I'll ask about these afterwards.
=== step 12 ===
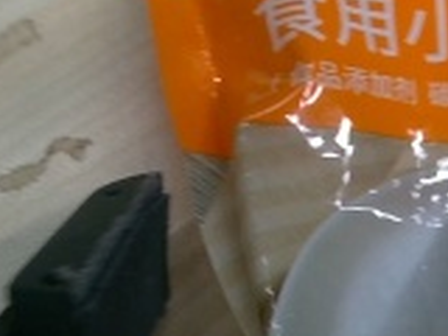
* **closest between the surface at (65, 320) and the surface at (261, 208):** the surface at (65, 320)
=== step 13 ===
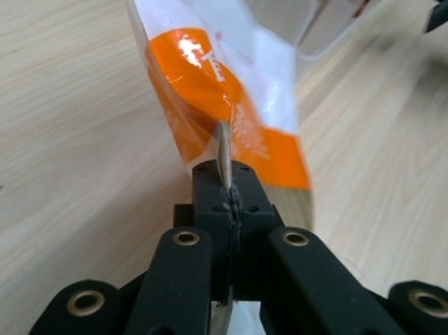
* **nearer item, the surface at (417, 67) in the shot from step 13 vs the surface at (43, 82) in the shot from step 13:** the surface at (43, 82) in the shot from step 13
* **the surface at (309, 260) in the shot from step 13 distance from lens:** 6.7 centimeters
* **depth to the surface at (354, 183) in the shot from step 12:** 10.4 centimeters
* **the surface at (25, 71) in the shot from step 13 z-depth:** 20.1 centimeters
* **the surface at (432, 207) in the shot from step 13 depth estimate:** 27.5 centimeters
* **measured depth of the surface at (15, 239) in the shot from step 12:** 11.8 centimeters
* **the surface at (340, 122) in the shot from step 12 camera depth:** 10.6 centimeters
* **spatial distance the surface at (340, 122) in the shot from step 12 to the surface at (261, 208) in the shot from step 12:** 2.2 centimeters
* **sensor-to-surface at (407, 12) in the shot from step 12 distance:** 11.6 centimeters
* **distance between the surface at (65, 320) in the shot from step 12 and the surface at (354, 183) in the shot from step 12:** 5.6 centimeters
